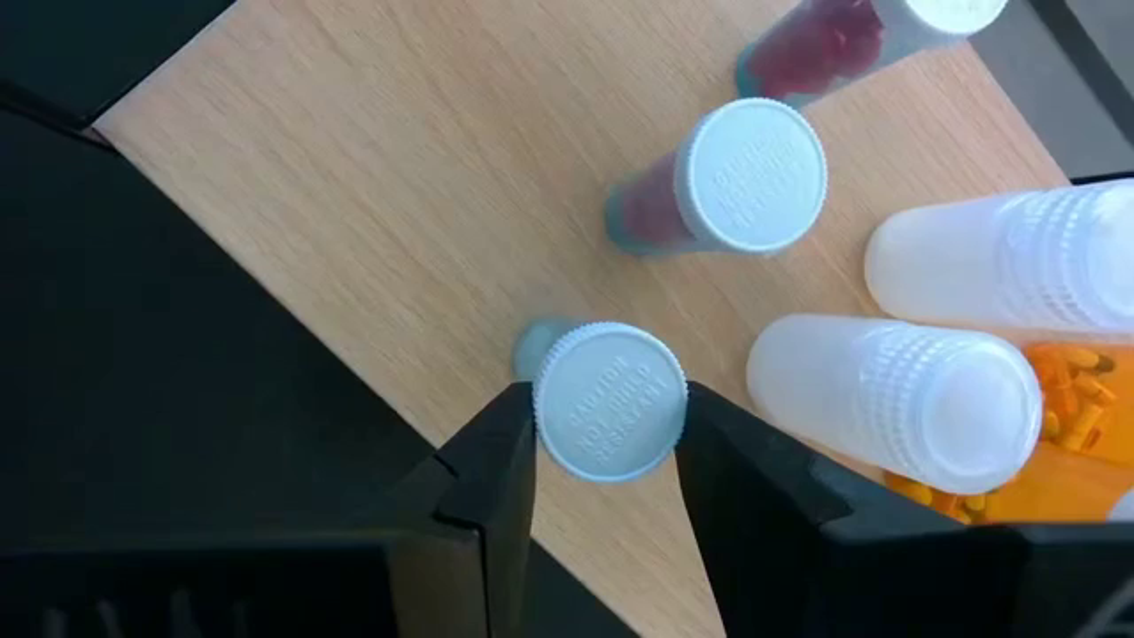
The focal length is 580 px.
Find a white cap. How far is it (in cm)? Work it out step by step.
Pixel: (612, 392)
Endpoints: (610, 323), (610, 481)
Apparent size = 481 - 323 = 158 px
Actual size: about 2.7 cm
Depth = focal length * actual size / apparent size = 580 * 2.7 / 158 = 9.9 cm
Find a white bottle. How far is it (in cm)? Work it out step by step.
Pixel: (1014, 259)
Endpoints: (999, 195), (999, 325)
Apparent size = 325 - 195 = 130 px
Actual size: about 3.1 cm
Depth = focal length * actual size / apparent size = 580 * 3.1 / 130 = 13.8 cm
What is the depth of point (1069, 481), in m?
0.135
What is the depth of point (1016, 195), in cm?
13.4
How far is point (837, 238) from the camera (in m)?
0.169
